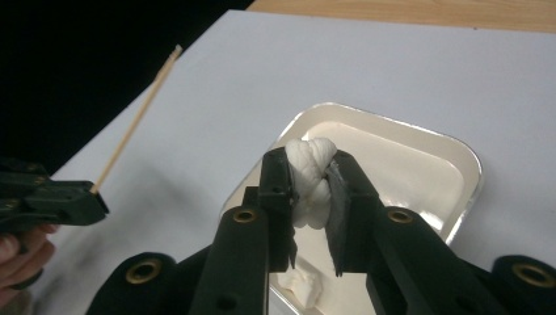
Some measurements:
Question: how far the spot at pixel (341, 280) from the spot at pixel (516, 112)
Options: 17.2 centimetres | 8.7 centimetres | 34.0 centimetres
Answer: 17.2 centimetres

Question: Need depth of the spot at pixel (270, 47) from the camera.
Options: 38.5 centimetres | 23.0 centimetres
Answer: 38.5 centimetres

Question: what depth is the spot at pixel (315, 21) at
Options: 38.0 centimetres | 77.5 centimetres
Answer: 38.0 centimetres

Question: How far from the spot at pixel (270, 47) is the spot at pixel (106, 25)?
Options: 27.8 centimetres | 53.1 centimetres | 101.3 centimetres
Answer: 53.1 centimetres

